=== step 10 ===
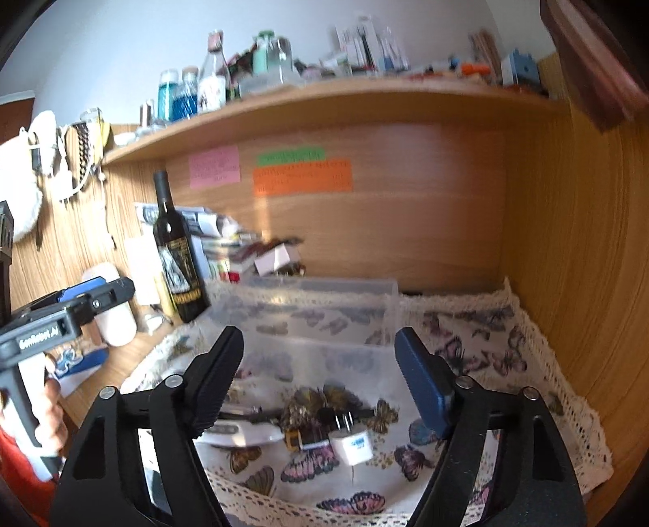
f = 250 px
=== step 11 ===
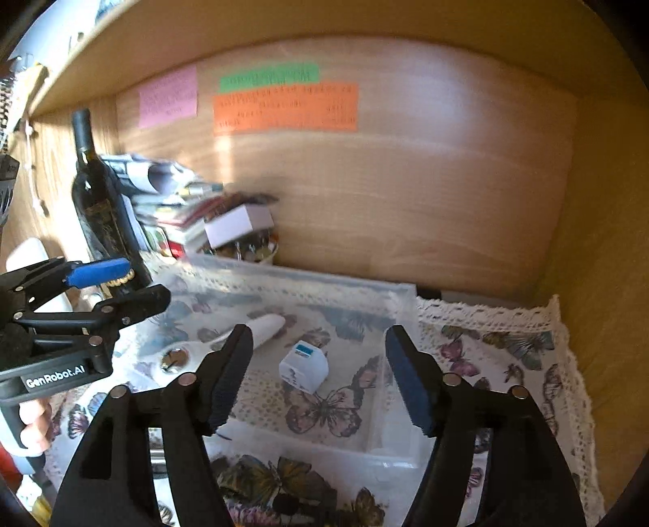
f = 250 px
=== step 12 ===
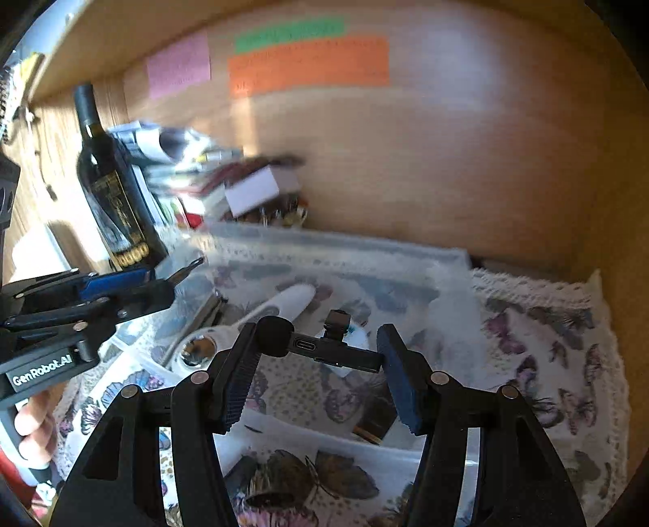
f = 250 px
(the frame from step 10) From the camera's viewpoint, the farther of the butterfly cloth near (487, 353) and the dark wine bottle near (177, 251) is the dark wine bottle.
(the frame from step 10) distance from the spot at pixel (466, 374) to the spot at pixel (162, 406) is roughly 327 mm
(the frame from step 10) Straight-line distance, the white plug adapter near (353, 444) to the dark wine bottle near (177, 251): 386 mm.
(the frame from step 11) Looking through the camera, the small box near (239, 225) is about 298 mm away.
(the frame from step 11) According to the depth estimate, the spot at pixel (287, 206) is 347 mm from the camera.
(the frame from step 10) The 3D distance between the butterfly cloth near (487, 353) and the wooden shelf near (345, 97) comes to 378 mm.
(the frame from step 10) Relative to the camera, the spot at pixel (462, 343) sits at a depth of 313 mm.
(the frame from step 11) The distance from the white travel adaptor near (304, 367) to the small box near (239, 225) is 191 mm.
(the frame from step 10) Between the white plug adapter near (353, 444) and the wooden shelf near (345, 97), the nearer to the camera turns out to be the white plug adapter.
